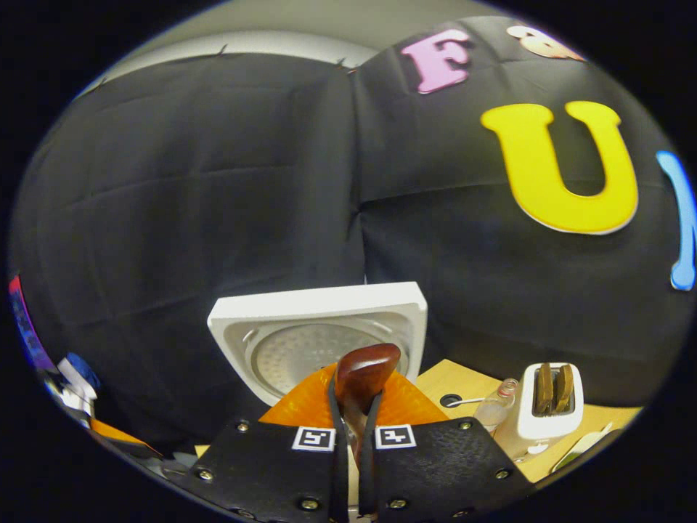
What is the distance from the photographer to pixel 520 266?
391mm

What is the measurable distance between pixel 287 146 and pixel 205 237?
1.626ft

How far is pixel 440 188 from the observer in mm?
500

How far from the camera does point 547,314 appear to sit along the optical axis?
1.227ft

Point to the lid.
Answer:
[321, 327]

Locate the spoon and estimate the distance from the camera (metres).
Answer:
[364,373], 0.092 metres

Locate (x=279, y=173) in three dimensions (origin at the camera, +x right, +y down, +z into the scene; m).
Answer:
(-0.270, -0.390, 0.819)

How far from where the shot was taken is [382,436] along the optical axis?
0.06 metres

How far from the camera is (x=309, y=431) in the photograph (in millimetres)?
62

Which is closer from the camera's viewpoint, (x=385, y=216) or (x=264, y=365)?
(x=264, y=365)

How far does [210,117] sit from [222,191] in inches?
13.78

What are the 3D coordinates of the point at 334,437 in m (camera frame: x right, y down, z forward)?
(-0.005, 0.070, 0.059)

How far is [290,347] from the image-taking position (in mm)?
243

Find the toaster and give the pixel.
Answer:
(547, 407)

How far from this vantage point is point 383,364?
3.71 inches

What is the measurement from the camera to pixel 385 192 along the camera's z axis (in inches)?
23.82

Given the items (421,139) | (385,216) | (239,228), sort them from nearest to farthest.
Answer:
(421,139)
(385,216)
(239,228)

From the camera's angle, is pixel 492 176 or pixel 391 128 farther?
pixel 391 128

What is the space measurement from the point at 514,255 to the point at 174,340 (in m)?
1.08

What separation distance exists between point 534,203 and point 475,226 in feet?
0.52
